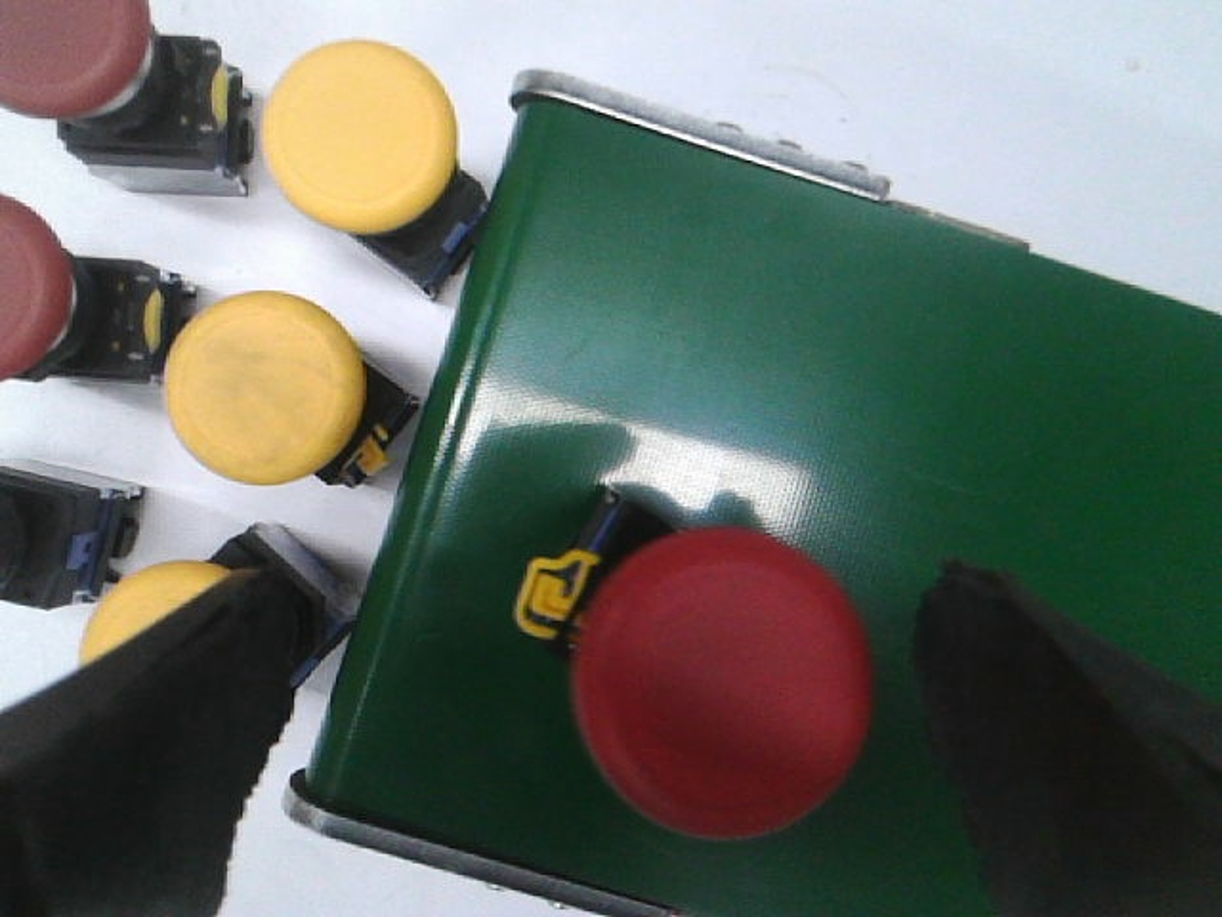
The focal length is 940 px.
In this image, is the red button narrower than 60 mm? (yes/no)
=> yes
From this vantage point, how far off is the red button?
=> 139 mm
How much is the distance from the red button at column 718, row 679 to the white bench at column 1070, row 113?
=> 219 mm
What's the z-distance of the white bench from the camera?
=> 274 mm
